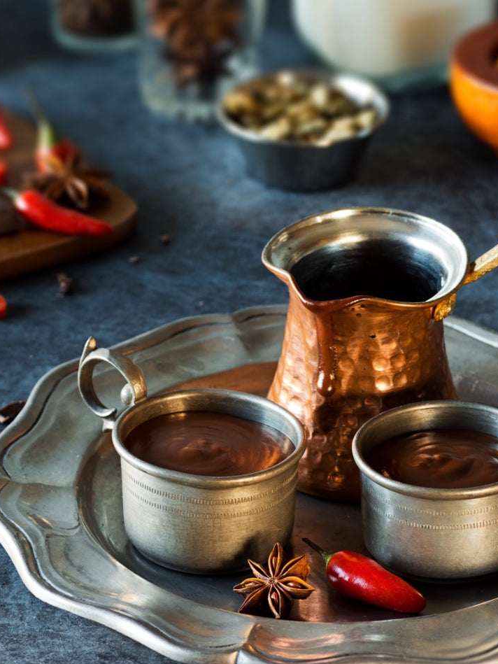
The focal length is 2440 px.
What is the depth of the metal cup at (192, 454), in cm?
89.8
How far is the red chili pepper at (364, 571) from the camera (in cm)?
89.1
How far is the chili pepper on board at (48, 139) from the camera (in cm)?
133.3
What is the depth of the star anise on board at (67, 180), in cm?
122.5
